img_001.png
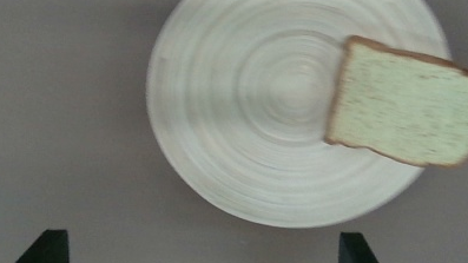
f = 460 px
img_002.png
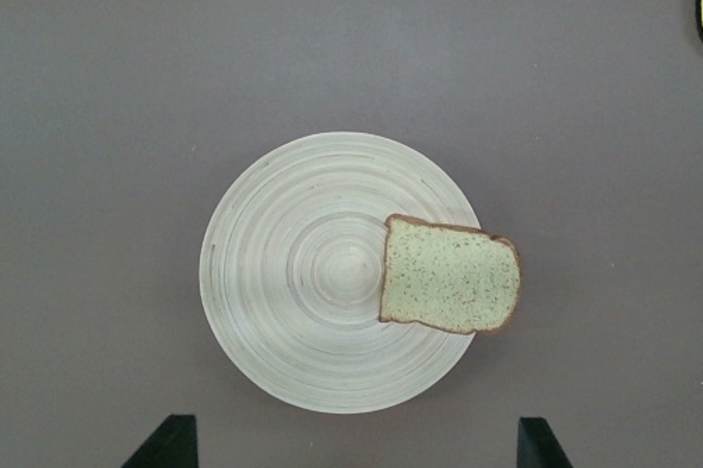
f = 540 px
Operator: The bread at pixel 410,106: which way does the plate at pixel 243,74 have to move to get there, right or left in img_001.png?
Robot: right
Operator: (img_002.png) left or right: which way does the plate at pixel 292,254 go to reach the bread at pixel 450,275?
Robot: right
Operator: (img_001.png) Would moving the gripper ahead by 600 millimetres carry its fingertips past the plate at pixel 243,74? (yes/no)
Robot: yes
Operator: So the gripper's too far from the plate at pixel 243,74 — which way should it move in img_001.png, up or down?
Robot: up
